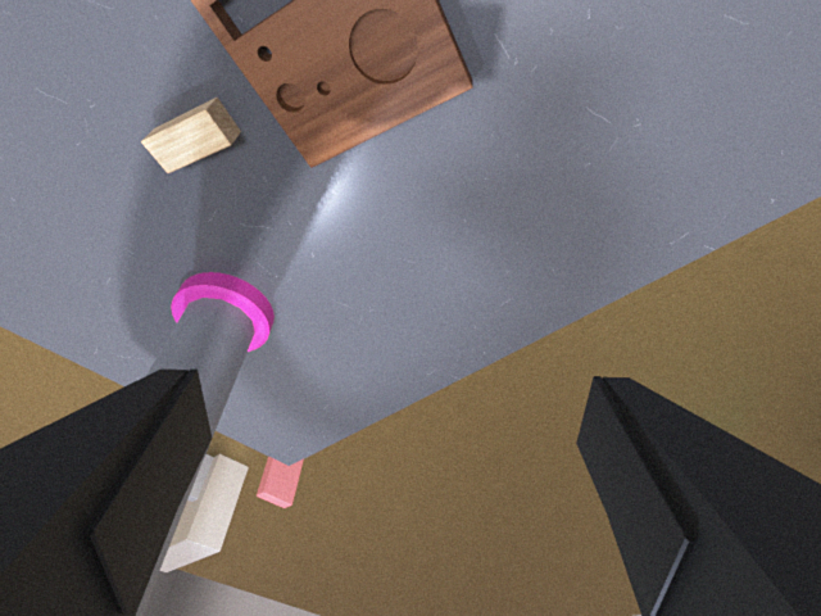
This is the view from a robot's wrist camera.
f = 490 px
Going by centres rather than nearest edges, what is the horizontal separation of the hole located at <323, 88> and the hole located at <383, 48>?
1.8 inches.

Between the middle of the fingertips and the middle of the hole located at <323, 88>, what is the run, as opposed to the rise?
3.2 inches.

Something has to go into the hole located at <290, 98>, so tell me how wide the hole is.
0.7 inches.

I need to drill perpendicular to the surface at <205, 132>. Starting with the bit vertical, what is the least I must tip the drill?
0 degrees.

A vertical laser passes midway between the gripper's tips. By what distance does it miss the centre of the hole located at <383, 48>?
1.5 inches.

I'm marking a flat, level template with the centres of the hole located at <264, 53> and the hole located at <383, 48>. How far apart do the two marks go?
2.8 inches.

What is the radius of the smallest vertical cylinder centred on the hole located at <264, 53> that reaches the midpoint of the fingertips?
4.2 inches.

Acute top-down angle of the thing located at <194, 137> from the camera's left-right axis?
24 degrees.

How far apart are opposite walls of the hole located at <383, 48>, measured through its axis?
1.6 inches.

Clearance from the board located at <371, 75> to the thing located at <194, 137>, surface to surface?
1.3 inches.

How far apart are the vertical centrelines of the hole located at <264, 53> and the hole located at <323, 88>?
1.5 inches.

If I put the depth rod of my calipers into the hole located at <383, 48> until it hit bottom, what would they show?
0.2 inches.

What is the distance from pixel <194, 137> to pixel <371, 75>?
4.9 inches.

